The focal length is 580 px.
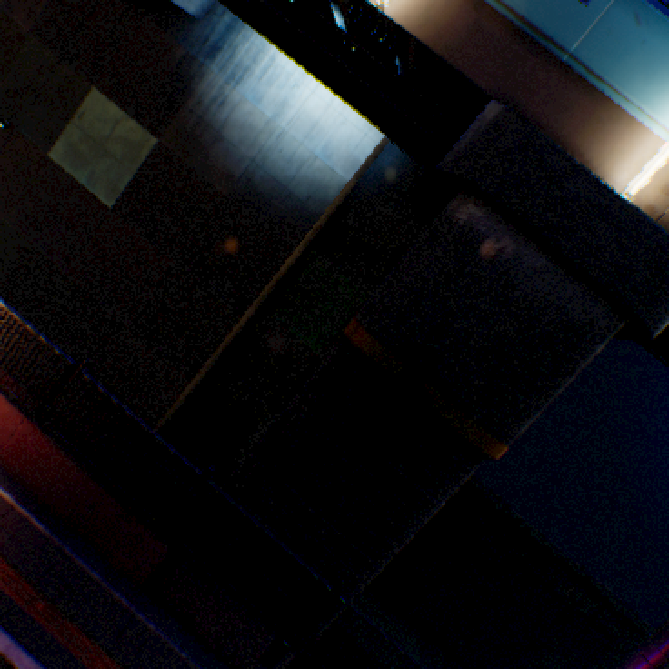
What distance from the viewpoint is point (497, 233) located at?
894 cm

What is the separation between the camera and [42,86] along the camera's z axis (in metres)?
19.4

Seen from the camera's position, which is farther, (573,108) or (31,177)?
(31,177)

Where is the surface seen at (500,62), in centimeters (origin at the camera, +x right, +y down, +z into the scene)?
(274, -450, 893)

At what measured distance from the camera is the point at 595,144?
9014mm

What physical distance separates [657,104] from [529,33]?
2.30 m

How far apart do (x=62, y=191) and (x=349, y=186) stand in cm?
1025

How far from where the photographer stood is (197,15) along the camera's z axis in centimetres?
1750

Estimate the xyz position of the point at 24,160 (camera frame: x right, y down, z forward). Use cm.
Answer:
(-1109, -636, 2026)

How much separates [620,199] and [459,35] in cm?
369

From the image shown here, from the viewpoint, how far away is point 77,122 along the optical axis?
770 inches

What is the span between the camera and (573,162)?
27.5 ft

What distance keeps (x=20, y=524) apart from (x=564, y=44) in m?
11.2

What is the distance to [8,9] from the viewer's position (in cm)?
1896

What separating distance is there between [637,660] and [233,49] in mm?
18319

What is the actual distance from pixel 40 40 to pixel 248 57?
756 cm

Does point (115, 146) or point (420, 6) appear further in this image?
point (115, 146)

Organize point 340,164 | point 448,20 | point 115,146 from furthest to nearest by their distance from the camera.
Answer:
point 115,146 → point 340,164 → point 448,20

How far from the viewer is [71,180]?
20.1 metres

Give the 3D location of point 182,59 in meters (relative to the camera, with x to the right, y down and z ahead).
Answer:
(-5.08, -9.33, 18.36)

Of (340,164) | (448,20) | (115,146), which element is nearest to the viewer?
(448,20)

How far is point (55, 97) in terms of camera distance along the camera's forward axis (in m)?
19.5

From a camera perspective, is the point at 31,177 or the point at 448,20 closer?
the point at 448,20
